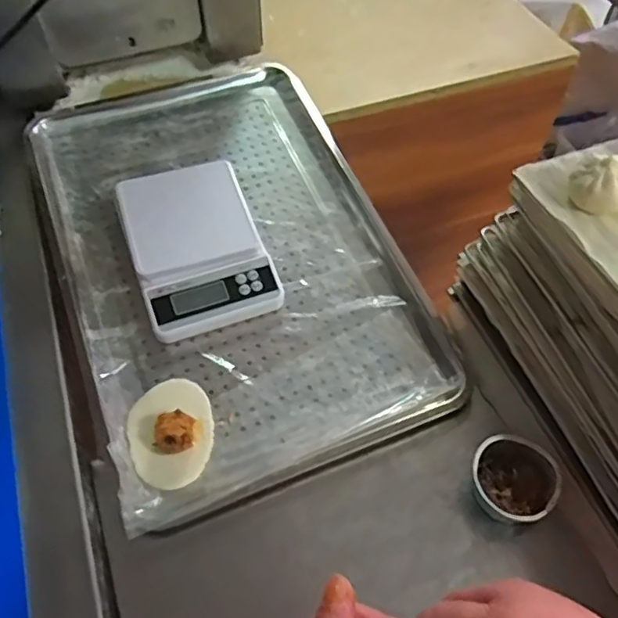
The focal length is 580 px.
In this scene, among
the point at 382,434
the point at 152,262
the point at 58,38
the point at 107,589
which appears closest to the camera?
the point at 107,589

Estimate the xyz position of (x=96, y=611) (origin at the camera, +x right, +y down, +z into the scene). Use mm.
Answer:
(-177, 252, 487)

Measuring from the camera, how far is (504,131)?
106.8cm

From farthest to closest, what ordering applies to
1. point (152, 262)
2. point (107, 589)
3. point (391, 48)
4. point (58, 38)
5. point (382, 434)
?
point (391, 48) > point (58, 38) > point (152, 262) > point (382, 434) > point (107, 589)

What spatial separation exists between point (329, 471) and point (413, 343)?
0.183m

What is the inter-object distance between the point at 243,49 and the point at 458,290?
52.2cm

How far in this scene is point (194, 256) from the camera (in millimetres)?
693

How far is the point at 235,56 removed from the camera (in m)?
0.921

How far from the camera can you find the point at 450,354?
26.01 inches

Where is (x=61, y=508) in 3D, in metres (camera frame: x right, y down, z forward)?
(-0.225, 0.181, 0.531)

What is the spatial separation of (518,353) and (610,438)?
123 millimetres

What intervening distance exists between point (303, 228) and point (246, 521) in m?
0.372

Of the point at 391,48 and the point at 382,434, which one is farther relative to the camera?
the point at 391,48

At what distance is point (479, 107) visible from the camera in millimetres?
1011

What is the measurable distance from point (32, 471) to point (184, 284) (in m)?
0.248

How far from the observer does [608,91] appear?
5.551 ft

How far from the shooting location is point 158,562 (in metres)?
0.542

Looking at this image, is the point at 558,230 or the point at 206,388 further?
the point at 206,388

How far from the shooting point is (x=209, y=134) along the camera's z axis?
84.1 centimetres

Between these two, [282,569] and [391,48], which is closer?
[282,569]

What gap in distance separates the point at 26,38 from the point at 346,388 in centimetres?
63.3

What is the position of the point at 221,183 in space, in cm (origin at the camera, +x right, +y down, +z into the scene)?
(-11.1, -16.0, 74.3)

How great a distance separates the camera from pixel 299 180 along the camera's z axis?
802 mm
